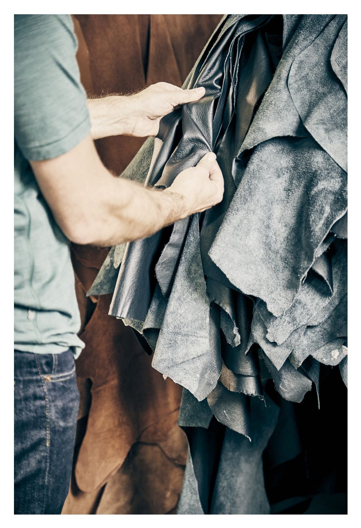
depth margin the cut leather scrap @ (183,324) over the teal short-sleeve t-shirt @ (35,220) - 18 centimetres.
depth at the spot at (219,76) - 124 centimetres.
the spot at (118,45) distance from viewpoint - 156 centimetres.
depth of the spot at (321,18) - 114 centimetres.
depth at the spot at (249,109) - 117 centimetres.
